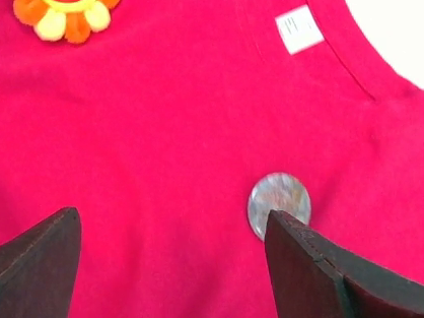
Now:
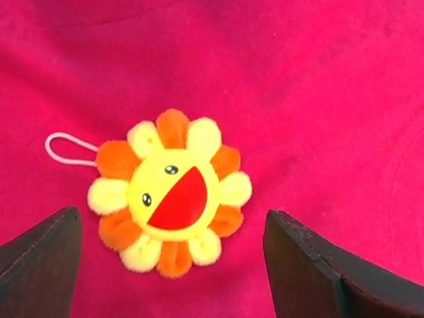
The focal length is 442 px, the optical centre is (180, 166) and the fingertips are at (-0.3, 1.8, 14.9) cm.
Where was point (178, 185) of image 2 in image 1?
out of view
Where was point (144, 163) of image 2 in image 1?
out of view
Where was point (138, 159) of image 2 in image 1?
out of view
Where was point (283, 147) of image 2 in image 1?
out of view
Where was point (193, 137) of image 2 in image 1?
out of view
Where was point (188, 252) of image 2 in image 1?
[85, 21]
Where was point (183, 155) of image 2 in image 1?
out of view
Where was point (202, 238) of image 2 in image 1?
[94, 9]
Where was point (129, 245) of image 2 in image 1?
[40, 19]
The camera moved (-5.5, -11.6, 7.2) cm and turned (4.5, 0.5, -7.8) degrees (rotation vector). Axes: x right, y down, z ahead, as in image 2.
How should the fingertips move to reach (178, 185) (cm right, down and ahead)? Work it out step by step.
In image 1: out of view, so can't triangulate
Depth by eye ≈ 18.6 cm
Right of the camera = (x - centre x) * depth / focal length = (178 - 180) * 18.6 / 442 = -0.1 cm
Down from the camera = (y - centre y) * depth / focal length = (185 - 166) * 18.6 / 442 = 0.8 cm
From the fingertips = (right, down, depth) - fingertips = (-0.1, 0.8, 18.6) - (-0.3, 1.8, 14.9) = (0.2, -1.0, 3.7) cm
Would the fingertips close on that exact spot? no
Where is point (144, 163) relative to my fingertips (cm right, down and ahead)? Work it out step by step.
In image 1: out of view, so can't triangulate
Depth by eye ≈ 18.4 cm
Right of the camera = (x - centre x) * depth / focal length = (144 - 180) * 18.4 / 442 = -1.5 cm
Down from the camera = (y - centre y) * depth / focal length = (163 - 166) * 18.4 / 442 = -0.1 cm
From the fingertips = (right, down, depth) - fingertips = (-1.5, -0.1, 18.4) - (-0.3, 1.8, 14.9) = (-1.2, -1.9, 3.5) cm
Would the fingertips close on that exact spot? no
